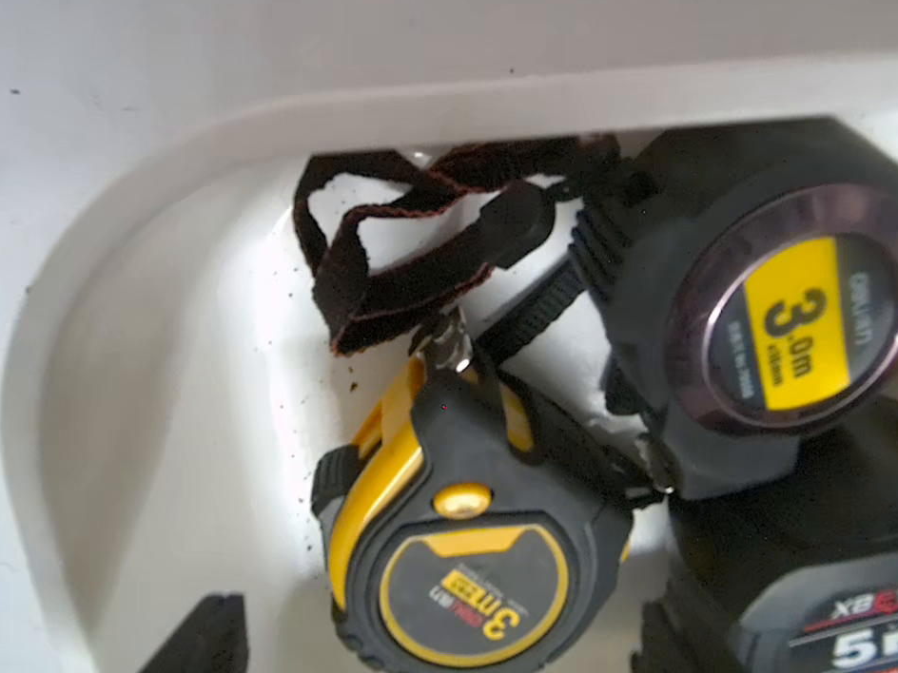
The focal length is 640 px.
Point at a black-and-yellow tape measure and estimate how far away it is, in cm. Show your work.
Location: (470, 505)
Endpoints: (353, 650), (565, 412)
Size in the image = √((565 - 353)² + (650 - 412)²) = 319 px
True size ≈ 6.3 cm
Distance = focal length × true size / size in the image = 640 × 6.3 / 319 = 12.6 cm
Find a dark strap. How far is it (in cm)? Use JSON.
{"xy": [375, 307], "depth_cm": 11.9}
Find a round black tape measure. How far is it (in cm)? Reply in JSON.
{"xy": [762, 240], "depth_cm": 10.0}
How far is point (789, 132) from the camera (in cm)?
10.1
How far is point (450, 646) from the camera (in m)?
0.132
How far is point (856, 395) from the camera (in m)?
0.114
